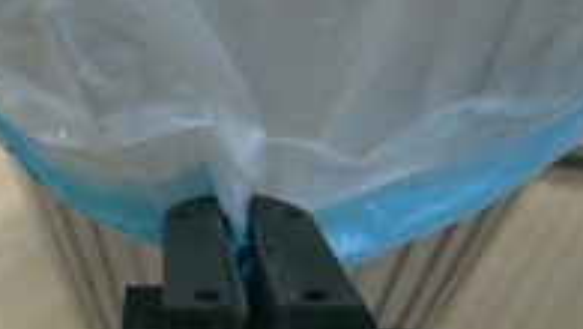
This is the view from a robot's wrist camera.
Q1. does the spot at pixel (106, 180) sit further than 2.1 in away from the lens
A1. Yes

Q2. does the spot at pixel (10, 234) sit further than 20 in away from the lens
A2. No

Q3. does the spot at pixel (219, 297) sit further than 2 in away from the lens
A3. Yes

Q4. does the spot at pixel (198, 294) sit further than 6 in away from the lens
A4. No

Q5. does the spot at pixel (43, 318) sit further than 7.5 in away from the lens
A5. Yes

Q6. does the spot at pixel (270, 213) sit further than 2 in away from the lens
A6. Yes

